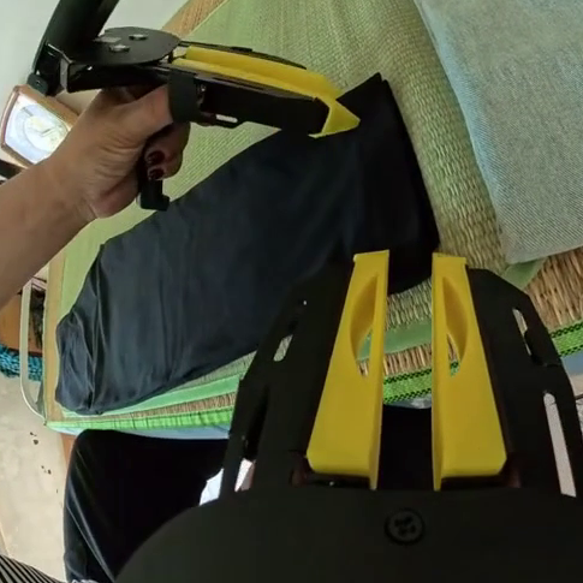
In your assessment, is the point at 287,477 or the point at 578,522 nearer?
the point at 578,522

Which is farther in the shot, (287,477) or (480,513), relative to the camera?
(287,477)

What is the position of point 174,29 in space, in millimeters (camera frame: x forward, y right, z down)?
(772, -384, -689)

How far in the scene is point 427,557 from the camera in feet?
0.131

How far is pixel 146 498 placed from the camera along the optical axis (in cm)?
53.5

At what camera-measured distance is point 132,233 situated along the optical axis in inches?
19.01

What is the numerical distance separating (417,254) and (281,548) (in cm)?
18.4

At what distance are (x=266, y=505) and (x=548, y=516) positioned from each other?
0.047 metres

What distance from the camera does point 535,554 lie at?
3.4 centimetres

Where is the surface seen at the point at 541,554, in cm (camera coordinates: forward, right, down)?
(3.3, 3.4, 4.3)

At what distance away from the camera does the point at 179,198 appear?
1.320 ft

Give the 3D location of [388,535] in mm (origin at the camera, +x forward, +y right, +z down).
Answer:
(45, 12, 39)

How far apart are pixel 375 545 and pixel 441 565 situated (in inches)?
0.42

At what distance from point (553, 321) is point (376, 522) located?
163mm

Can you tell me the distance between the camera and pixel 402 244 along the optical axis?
0.207 metres

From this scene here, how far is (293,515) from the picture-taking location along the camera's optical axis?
5.1 cm

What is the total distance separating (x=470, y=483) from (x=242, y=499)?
0.043 meters

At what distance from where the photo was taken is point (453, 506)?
4.5 centimetres

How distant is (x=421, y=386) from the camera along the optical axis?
19.4cm
